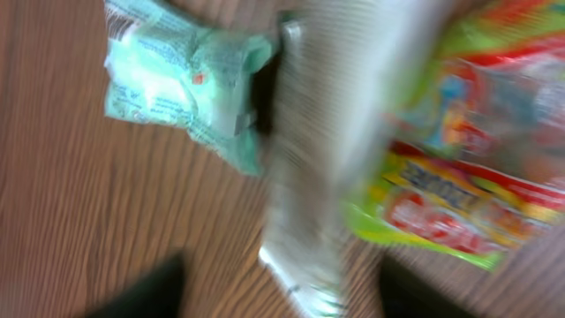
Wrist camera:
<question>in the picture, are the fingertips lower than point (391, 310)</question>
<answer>no</answer>
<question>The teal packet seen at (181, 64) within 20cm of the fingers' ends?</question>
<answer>yes</answer>
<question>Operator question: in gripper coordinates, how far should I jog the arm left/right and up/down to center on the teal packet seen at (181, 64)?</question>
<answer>4.8cm left / 5.5cm up</answer>
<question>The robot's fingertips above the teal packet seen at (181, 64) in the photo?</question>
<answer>no</answer>
